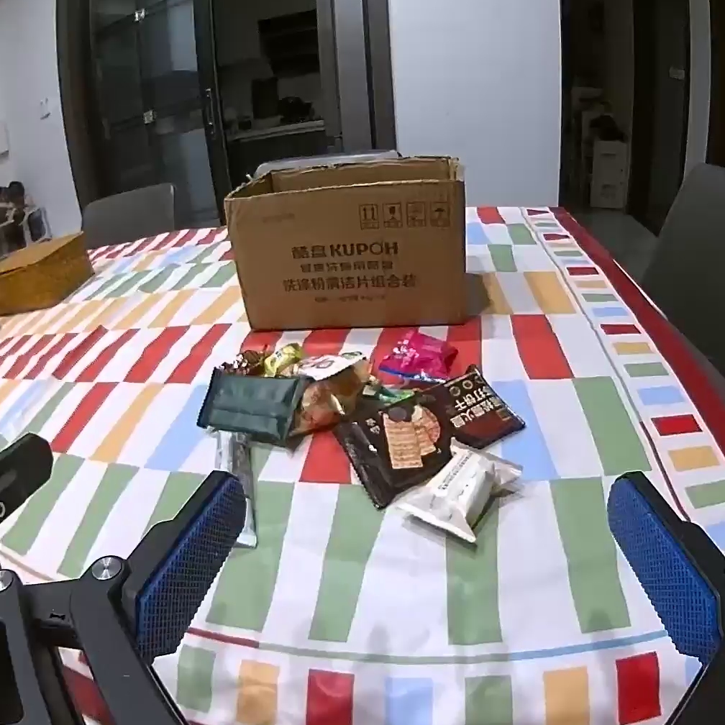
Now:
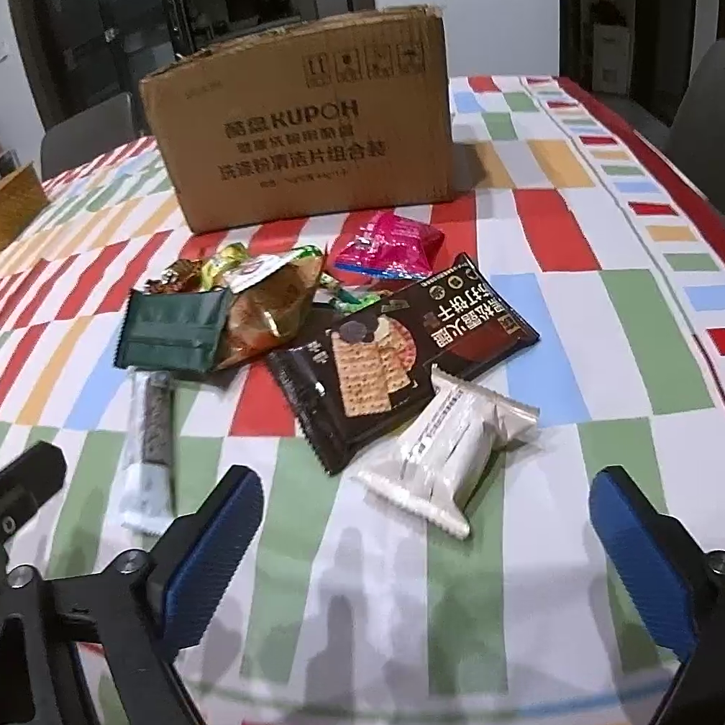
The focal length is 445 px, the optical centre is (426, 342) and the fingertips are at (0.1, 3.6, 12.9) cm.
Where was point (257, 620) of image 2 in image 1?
[322, 602]
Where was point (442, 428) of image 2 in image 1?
[459, 475]
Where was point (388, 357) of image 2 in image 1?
[421, 433]
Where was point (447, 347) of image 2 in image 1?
[461, 428]
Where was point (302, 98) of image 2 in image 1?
[356, 236]
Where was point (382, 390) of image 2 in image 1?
[417, 454]
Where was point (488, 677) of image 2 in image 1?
[488, 634]
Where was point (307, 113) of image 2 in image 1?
[358, 248]
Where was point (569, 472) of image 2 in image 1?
[543, 511]
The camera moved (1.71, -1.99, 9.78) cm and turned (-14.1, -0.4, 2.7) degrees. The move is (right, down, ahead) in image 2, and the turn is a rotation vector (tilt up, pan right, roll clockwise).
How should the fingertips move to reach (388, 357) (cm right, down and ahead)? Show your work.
Match in image 1: (421, 433)
Lens distortion: small
Without the rotation = (421, 433) rotated by (14.1, 0.4, -2.7) degrees = (426, 322)
Parallax in x = 426 - 388 = 38 px
Pixels from centre = 426 - 426 = 0 px
Depth = (focal length * move right - pixels from centre * move ahead) / parallax = (445 * 1.71 - 0 * 9.78) / 38 = (760.95 - 0) / 38 = 760.95 / 38 = 20.0 cm
Right of the camera = (x - centre x) * depth / focal length = (388 - 426) * 20.0 / 445 = -1.7 cm
Down from the camera = (y - centre y) * depth / focal length = (357 - 342) * 20.0 / 445 = 0.7 cm
Offset = (right, down, depth) - fingertips = (-1.7, 0.7, 20.0) - (0.1, 3.6, 12.9) = (-1.8, -2.9, 7.1) cm
Between the fingers? no
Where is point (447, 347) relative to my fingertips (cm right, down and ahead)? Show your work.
Match in image 1: (461, 428)
Lens distortion: small
Without the rotation = (461, 428) rotated by (14.1, 0.4, -2.7) degrees = (465, 316)
Parallax in y = 316 - 347 = -31 px
Pixels from centre = 316 - 342 = -26 px
Depth = (focal length * move down - pixels from centre * move ahead) / parallax = (445 * (-1.99) - (-26) * 9.78) / (-31) = (-885.55 - (-254.28)) / (-31) = -631.27 / (-31) = 20.4 cm
Right of the camera = (x - centre x) * depth / focal length = (447 - 426) * 20.4 / 445 = 1.0 cm
Down from the camera = (y - centre y) * depth / focal length = (347 - 342) * 20.4 / 445 = 0.2 cm
Offset = (right, down, depth) - fingertips = (1.0, 0.2, 20.4) - (0.1, 3.6, 12.9) = (0.9, -3.4, 7.5) cm
Between the fingers? no
